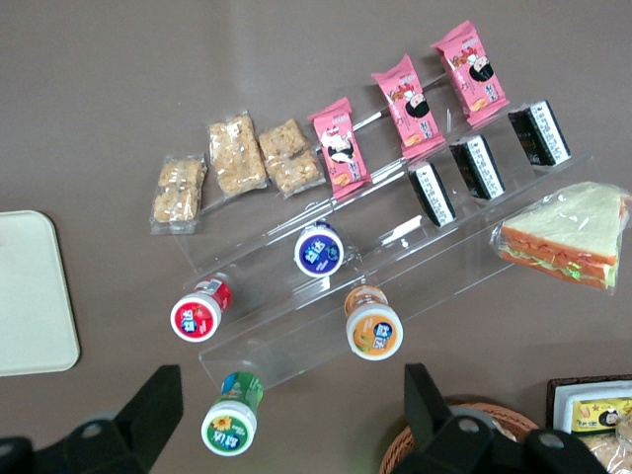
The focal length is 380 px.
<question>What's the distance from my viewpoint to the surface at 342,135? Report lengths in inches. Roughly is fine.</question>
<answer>About 20 in.</answer>
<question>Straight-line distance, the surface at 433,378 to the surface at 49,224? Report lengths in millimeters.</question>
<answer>About 662 mm.</answer>
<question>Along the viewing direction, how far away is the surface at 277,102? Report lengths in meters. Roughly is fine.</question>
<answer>About 0.56 m.</answer>
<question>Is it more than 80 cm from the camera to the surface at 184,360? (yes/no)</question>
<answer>No.</answer>
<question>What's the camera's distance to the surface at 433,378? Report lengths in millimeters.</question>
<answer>About 629 mm.</answer>
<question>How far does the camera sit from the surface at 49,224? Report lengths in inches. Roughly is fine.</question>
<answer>About 23 in.</answer>
